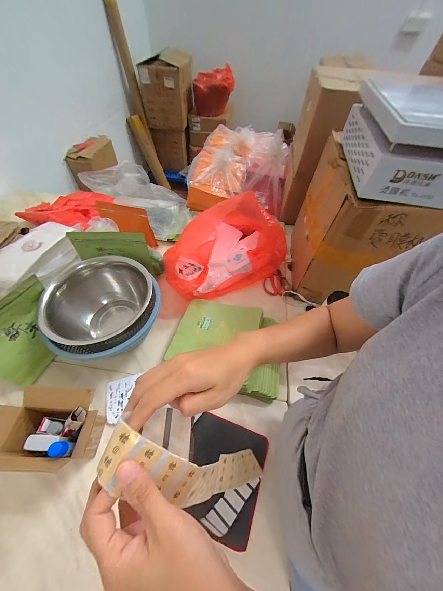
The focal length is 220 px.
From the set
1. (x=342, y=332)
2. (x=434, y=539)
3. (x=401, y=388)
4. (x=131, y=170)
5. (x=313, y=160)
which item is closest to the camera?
(x=434, y=539)

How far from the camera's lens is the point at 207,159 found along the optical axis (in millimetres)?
1043

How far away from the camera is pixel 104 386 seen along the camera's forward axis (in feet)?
2.049

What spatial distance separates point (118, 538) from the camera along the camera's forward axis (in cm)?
16.4

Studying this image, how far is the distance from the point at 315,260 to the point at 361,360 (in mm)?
447

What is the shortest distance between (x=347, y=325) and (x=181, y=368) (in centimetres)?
29.3

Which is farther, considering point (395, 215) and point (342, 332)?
point (395, 215)

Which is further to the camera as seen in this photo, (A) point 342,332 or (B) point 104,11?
(B) point 104,11

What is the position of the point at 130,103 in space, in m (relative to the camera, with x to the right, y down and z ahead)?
(-0.756, -1.584, 1.830)

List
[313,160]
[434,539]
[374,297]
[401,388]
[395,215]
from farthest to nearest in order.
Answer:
1. [313,160]
2. [395,215]
3. [374,297]
4. [401,388]
5. [434,539]

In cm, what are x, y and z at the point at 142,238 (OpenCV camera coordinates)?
(-23.5, -16.9, 65.9)

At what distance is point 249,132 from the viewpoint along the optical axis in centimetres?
117.7

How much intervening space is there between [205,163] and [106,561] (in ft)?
3.929

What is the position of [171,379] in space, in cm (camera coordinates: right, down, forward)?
(-4.7, 7.8, 20.5)

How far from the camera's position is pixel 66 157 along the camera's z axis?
54.78 inches

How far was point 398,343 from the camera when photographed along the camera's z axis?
0.210m

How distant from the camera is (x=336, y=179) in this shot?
1.822 feet

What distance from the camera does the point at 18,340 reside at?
0.573 meters

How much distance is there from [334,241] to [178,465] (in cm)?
56.7

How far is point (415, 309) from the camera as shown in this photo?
0.198 metres

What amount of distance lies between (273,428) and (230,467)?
0.266 metres

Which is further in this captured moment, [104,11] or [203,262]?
[104,11]
